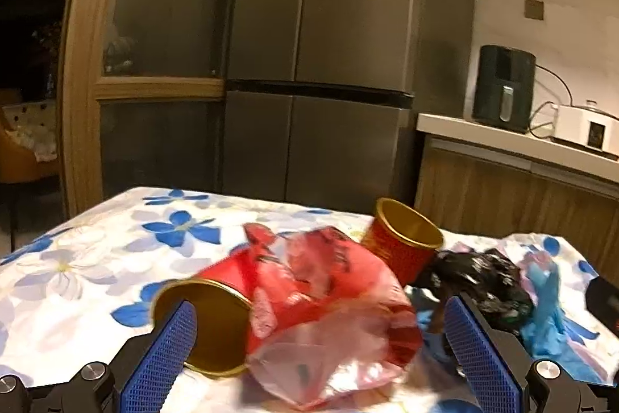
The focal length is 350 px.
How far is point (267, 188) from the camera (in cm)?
118.5
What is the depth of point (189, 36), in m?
1.14
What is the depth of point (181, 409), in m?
0.15
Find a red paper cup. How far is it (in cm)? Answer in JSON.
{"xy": [399, 235], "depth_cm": 22.2}
